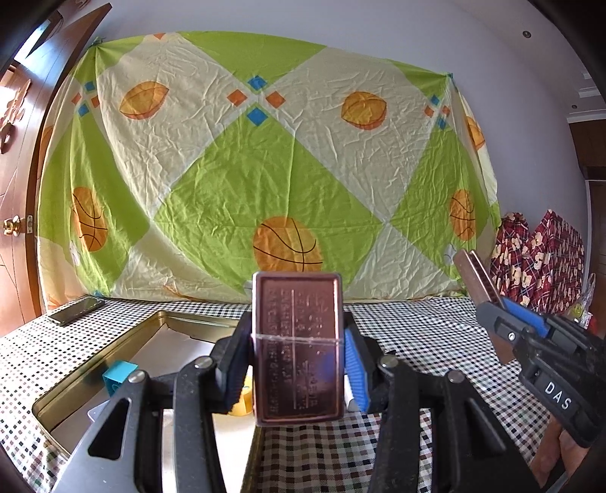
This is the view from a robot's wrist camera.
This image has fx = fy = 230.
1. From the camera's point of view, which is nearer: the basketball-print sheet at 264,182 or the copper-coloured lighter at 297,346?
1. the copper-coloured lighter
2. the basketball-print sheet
1
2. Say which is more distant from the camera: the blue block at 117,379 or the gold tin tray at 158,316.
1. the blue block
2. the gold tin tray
2
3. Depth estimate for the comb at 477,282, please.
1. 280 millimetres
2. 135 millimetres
2
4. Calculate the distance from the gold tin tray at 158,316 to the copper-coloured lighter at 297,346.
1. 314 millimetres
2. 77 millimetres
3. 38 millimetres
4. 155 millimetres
1
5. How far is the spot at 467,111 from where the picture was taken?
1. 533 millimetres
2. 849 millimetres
1
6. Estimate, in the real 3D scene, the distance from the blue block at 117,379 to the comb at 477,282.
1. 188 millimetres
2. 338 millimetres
2
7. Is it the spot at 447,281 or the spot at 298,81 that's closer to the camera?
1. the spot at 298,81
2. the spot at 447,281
1
